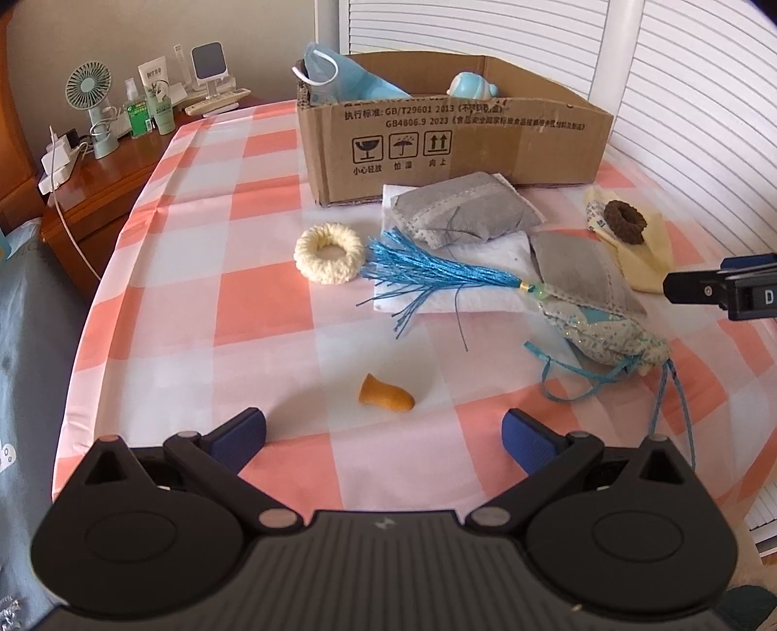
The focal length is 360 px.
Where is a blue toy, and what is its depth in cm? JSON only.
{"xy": [467, 84], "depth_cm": 32.4}
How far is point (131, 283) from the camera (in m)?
0.20
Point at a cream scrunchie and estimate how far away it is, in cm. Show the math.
Pixel: (341, 270)
Edges: (294, 253), (365, 253)
Apparent span = 365 - 294 = 71 px
True span: about 4.1 cm
Distance from the camera = focal length * true span / apparent span = 360 * 4.1 / 71 = 20.8 cm
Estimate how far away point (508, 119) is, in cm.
21.9
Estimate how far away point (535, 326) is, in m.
0.18
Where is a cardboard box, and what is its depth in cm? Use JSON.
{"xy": [538, 134], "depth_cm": 23.1}
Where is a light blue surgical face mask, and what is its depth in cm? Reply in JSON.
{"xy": [335, 77], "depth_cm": 26.1}
